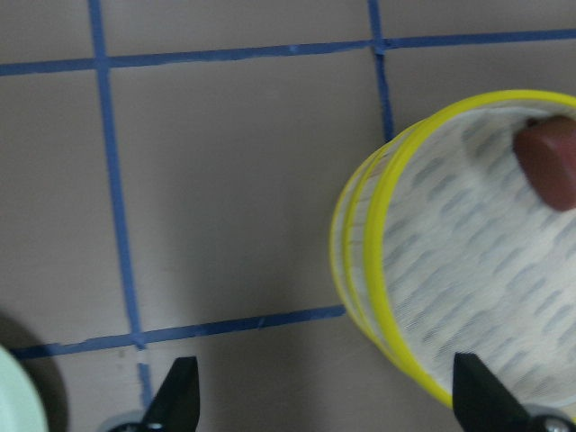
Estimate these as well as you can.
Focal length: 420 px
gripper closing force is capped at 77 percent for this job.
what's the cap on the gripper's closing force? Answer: 77 percent
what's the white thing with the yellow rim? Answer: a plate, stacked with others
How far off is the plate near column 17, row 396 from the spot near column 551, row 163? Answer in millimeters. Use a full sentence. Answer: The distance separating the spot near column 551, row 163 and the plate near column 17, row 396 is roughly 480 millimetres.
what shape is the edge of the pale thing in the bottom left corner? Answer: its visible edge is curved, like part of a circle.
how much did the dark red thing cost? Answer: i can't tell its price from a photo.
